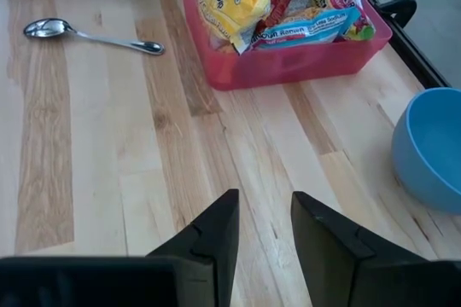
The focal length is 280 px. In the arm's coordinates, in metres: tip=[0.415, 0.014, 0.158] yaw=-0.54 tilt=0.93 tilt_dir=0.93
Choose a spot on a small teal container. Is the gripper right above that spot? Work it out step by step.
Small teal container: pixel (454, 130)
Going straight down, the gripper lands at: (227, 273)
Offset right in the image ≈ 0.273 m
Offset up in the image ≈ 0.166 m
Image right, in the arm's axes = (cos(yaw), sin(yaw)) = (cos(-0.54), sin(-0.54)) = (0.858, -0.514)
Image up, in the arm's axes = (-sin(yaw), cos(yaw)) = (0.514, 0.858)
Move = offset right · image right + offset up · image up = 0.273 · (0.858, -0.514) + 0.166 · (0.514, 0.858) = (0.320, 0.002) m
Target = tip + move = (0.415, 0.014) + (0.320, 0.002) = (0.735, 0.016) m
Length of the move = √(0.320² + 0.002²) = 0.320 m
Lined up (within 0.02 m)? 0.320 ≥ 0.02, so no
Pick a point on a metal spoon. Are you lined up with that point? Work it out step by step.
Metal spoon: pixel (49, 26)
Going straight down, the gripper lands at: (227, 273)
Offset right in the image ≈ -0.243 m
Offset up in the image ≈ 0.287 m
Image right, in the arm's axes = (cos(yaw), sin(yaw)) = (cos(-0.54), sin(-0.54)) = (0.858, -0.514)
Image up, in the arm's axes = (-sin(yaw), cos(yaw)) = (0.514, 0.858)
Move = offset right · image right + offset up · image up = -0.243 · (0.858, -0.514) + 0.287 · (0.514, 0.858) = (-0.061, 0.371) m
Target = tip + move = (0.415, 0.014) + (-0.061, 0.371) = (0.354, 0.385) m
Length of the move = √((-0.061)² + 0.371²) = 0.376 m
Lined up (within 0.02 m)? 0.376 ≥ 0.02, so no
